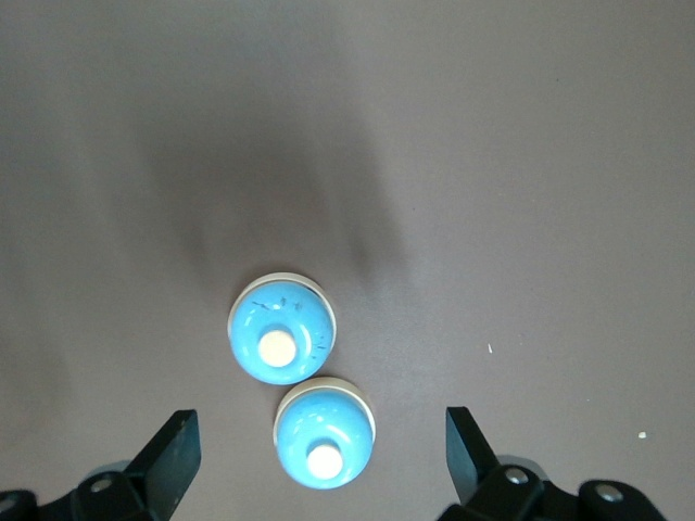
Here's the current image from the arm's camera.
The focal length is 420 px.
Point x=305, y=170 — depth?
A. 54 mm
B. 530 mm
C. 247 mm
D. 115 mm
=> C.
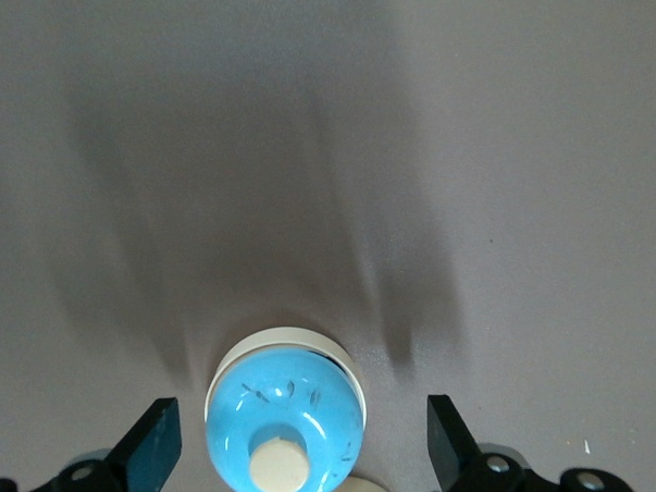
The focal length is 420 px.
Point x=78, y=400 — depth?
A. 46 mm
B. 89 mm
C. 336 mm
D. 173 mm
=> D.
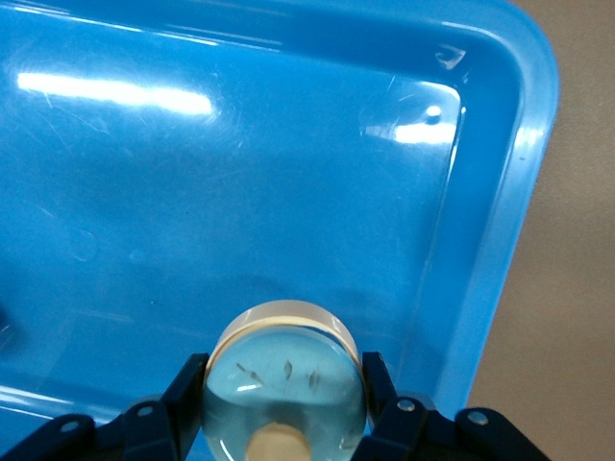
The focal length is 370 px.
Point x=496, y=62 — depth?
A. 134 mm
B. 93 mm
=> A.
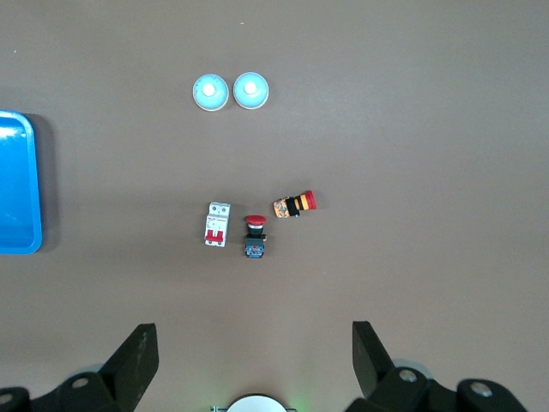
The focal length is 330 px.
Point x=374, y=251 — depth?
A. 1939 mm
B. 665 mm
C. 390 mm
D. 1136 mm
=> B.
